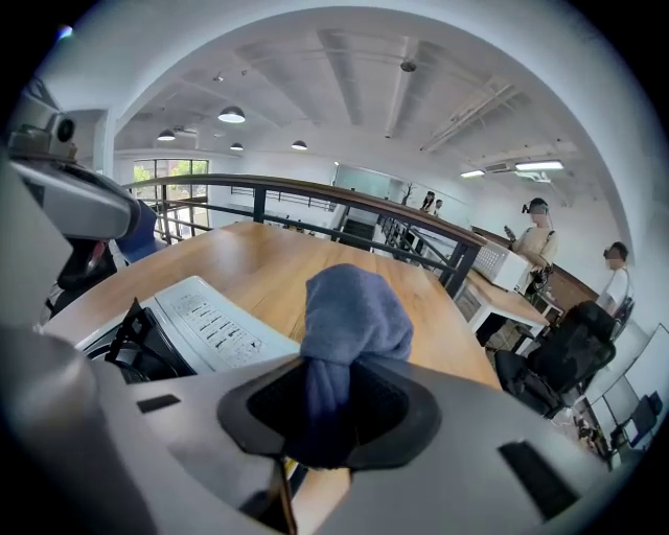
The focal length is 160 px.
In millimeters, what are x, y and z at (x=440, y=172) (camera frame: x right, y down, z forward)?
(3819, -3614, 4469)

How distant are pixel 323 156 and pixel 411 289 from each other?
21.002 ft

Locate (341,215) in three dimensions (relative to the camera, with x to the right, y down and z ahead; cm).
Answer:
(23.4, -196.3, 518.8)

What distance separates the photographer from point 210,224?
5432 mm

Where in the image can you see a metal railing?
(315, 226)

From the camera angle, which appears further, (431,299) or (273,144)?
(273,144)

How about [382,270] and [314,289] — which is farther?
[382,270]

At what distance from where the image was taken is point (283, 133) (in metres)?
4.516

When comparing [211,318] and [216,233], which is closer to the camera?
[211,318]

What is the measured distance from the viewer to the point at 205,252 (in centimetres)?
40.9

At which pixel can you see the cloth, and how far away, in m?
(351,313), 0.097 m

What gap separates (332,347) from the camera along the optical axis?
0.086 meters

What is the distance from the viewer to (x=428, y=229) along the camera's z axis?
2.302 feet

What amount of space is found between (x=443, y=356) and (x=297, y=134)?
22.795ft

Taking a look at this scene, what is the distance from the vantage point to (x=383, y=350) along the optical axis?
9.0 centimetres

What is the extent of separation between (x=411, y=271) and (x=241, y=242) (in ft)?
2.214

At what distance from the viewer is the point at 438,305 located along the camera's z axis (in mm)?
436

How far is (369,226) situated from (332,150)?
3.261 meters

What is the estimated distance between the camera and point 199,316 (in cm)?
14.2
